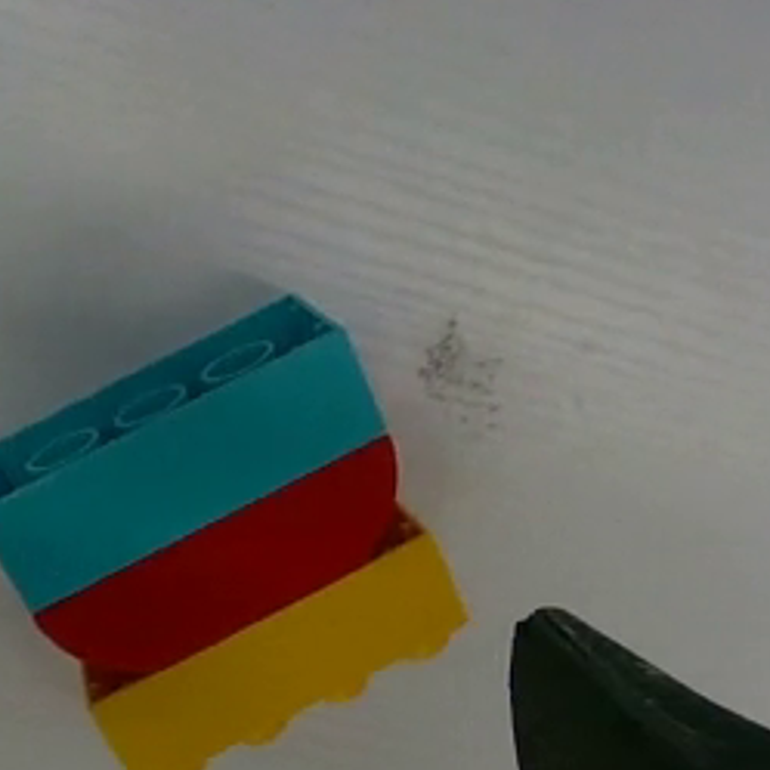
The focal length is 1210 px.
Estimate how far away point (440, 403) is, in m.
0.222
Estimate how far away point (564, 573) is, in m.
0.239
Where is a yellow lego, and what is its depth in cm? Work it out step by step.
Pixel: (394, 610)
Edges: (111, 743), (445, 568)
Size in the image = √((445 − 111)² + (743 − 568)²) = 377 px
Actual size ≈ 6.2 cm
Distance = focal length × actual size / size in the image = 1210 × 6.2 / 377 = 19.9 cm
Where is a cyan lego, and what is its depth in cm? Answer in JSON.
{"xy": [258, 403], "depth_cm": 18.4}
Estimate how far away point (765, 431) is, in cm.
23.7
